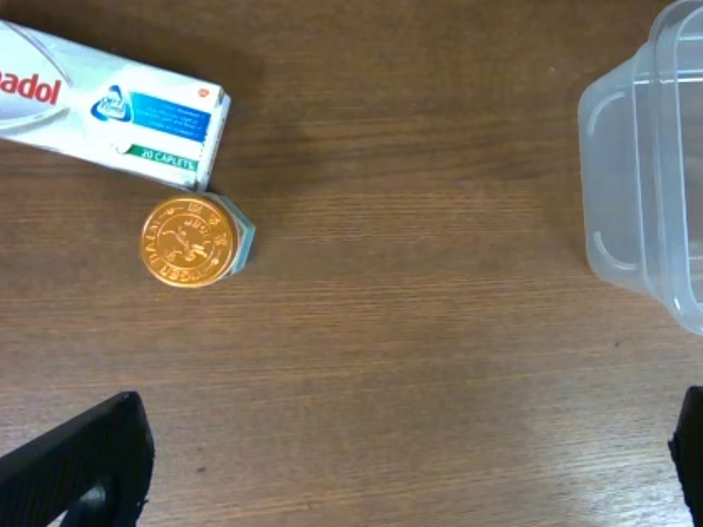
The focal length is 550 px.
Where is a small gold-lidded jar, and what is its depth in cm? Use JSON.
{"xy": [194, 231], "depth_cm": 22.7}
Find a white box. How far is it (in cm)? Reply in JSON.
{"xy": [24, 86], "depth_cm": 23.9}
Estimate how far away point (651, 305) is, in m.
0.312
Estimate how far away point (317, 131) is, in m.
0.286
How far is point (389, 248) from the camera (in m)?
0.291
